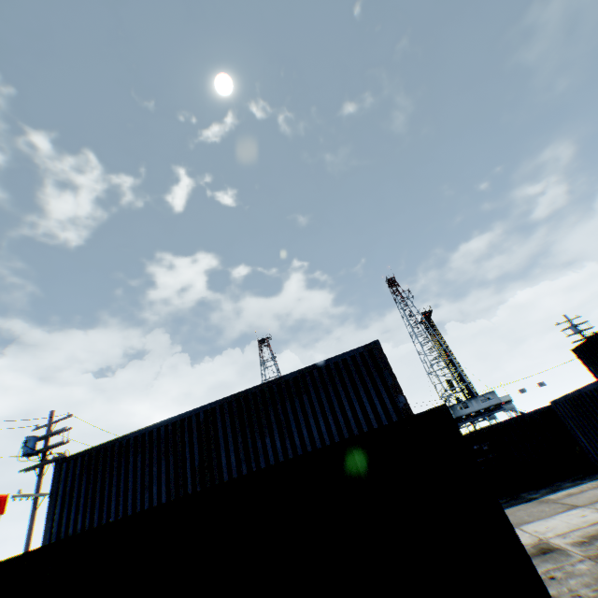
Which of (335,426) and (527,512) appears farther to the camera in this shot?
(527,512)

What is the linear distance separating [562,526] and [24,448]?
21.2m

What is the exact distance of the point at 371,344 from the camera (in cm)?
984

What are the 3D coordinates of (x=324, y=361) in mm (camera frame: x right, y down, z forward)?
(860, 2080, 10008)

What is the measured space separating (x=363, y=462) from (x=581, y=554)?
18.6 ft

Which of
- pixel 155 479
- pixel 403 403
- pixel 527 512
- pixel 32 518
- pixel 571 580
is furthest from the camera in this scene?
pixel 32 518

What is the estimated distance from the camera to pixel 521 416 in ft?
51.8

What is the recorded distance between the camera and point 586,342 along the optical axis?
20.1 meters

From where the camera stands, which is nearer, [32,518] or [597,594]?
[597,594]

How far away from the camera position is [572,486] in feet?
39.4

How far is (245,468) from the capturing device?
29.6 feet

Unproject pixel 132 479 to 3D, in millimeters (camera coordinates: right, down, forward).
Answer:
(-5430, 5886, 9734)

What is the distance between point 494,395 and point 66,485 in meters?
50.3

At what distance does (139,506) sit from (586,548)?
11.5 meters

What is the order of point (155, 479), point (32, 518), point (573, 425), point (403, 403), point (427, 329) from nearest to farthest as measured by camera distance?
point (403, 403) → point (155, 479) → point (573, 425) → point (32, 518) → point (427, 329)

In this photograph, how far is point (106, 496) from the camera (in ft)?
31.8

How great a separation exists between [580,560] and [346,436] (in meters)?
5.17

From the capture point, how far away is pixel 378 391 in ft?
29.9

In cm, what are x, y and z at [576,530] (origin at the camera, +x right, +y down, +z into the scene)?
(691, 577, 746)

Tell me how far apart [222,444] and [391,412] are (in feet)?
17.6

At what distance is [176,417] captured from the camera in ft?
34.1

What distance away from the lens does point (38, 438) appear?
48.7ft

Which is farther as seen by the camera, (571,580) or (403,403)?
(403,403)
